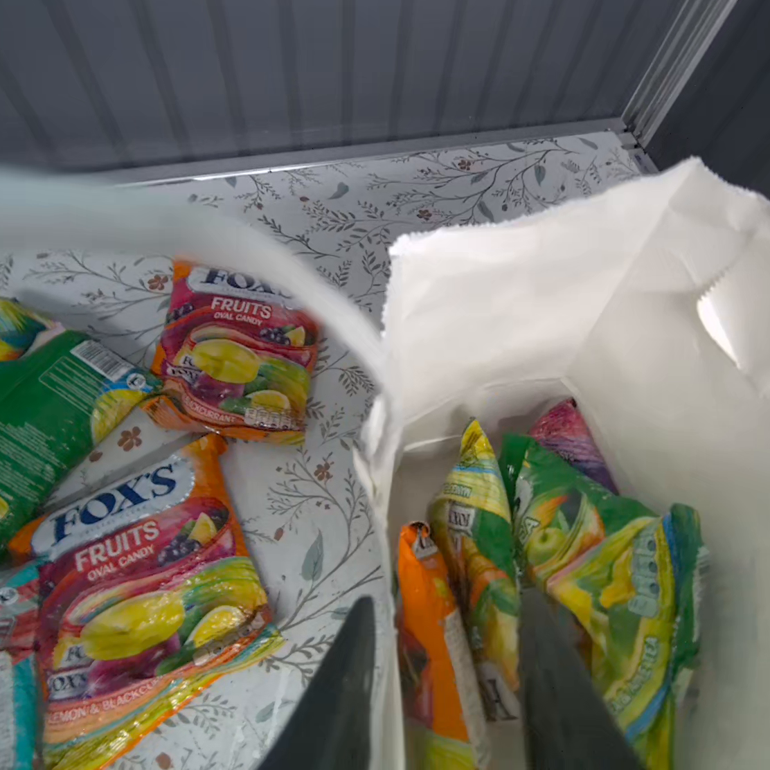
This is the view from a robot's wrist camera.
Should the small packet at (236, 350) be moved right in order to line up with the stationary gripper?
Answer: yes
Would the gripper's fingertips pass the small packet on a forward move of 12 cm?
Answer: no
